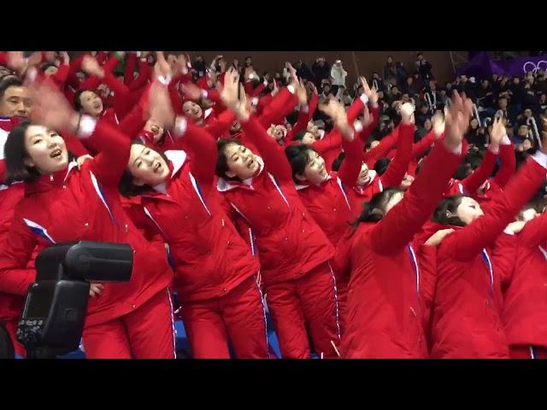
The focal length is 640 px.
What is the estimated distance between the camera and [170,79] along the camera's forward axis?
3811 millimetres

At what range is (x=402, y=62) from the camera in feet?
50.2

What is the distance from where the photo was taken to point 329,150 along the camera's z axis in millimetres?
5004

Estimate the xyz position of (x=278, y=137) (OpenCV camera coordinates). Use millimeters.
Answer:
(39, -559, 5367)

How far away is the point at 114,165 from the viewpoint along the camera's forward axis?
9.50 ft

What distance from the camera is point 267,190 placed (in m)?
3.66

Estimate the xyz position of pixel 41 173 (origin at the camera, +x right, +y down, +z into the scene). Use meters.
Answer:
(-1.01, -0.14, 2.80)

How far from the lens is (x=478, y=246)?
273 centimetres

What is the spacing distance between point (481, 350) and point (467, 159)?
371 centimetres

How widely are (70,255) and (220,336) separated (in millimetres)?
1561

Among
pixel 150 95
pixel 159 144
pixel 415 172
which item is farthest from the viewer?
pixel 415 172

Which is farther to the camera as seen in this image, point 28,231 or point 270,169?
point 270,169

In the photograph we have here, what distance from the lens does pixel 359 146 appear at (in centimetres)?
406

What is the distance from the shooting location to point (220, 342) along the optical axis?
3.35m

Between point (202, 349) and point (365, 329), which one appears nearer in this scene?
point (365, 329)

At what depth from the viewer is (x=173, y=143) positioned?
464 centimetres

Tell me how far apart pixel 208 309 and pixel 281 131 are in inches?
97.7

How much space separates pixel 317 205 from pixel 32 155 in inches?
75.0

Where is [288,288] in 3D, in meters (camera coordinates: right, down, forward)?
(0.09, 0.48, 3.75)

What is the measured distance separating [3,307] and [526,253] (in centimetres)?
256

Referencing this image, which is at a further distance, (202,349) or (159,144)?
(159,144)

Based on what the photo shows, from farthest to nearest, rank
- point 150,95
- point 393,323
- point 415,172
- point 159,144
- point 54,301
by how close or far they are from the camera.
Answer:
point 415,172, point 159,144, point 150,95, point 393,323, point 54,301

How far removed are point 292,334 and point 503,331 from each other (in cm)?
125
